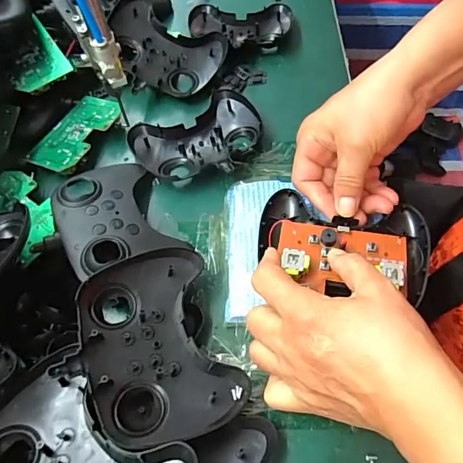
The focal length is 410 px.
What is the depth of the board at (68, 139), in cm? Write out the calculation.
Edge pixels: (111, 99), (44, 169)
True span ≈ 9.2 cm
Span in pixels = √((111 - 44)² + (169 - 99)²) = 97 px
Distance = focal length × true span / span in pixels = 410 × 9.2 / 97 = 38.9 cm
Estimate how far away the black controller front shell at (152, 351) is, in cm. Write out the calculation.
Edge pixels: (119, 261), (189, 442)
True span ≈ 13.0 cm
Span in pixels = √((189 - 119)² + (442 - 261)²) = 194 px
Distance = focal length × true span / span in pixels = 410 × 13.0 / 194 = 27.5 cm
